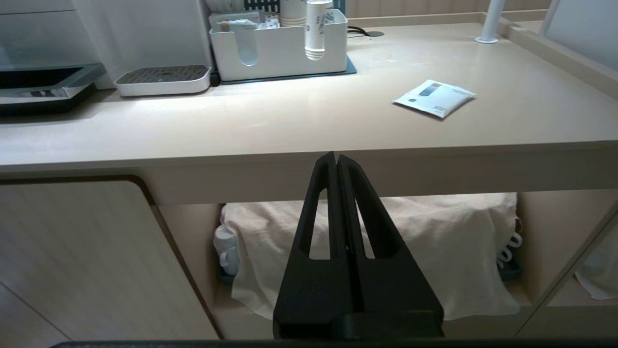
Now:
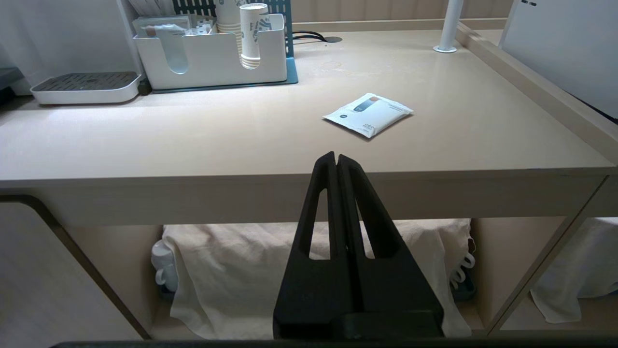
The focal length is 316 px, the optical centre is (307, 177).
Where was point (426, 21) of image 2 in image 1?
[461, 15]
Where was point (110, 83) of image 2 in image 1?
[185, 75]
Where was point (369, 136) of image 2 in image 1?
[442, 116]
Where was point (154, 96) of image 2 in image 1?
[224, 87]
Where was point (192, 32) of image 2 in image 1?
[262, 26]
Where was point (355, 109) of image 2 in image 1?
[421, 94]
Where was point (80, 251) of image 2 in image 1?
[168, 229]
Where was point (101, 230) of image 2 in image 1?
[181, 211]
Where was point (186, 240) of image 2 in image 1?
[247, 224]
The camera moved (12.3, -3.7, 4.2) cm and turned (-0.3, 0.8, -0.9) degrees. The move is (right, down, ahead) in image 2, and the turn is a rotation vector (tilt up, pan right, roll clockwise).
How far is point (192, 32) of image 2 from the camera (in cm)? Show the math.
In image 1: (262, 26)
Lens distortion: small
Without the rotation = (262, 26) rotated by (0.3, -0.8, 0.9) degrees = (260, 23)
Disparity in x = 260 - 192 = 68 px
Pixels from centre = 260 - 307 = -47 px
Depth = (focal length * move right - pixels from centre * move ahead) / disparity = (316 * 12.3 - (-47) * 4.2) / 68 = (3886.8 - (-197.4)) / 68 = 4084.2 / 68 = 60.1 cm
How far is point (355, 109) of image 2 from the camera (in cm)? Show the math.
In image 1: (421, 94)
Lens distortion: small
Without the rotation = (421, 94) rotated by (0.3, -0.8, 0.9) degrees = (417, 94)
Disparity in x = 417 - 355 = 62 px
Pixels from centre = 417 - 307 = 110 px
Depth = (focal length * move right - pixels from centre * move ahead) / disparity = (316 * 12.3 - 110 * 4.2) / 62 = (3886.8 - 462) / 62 = 3424.8 / 62 = 55.2 cm
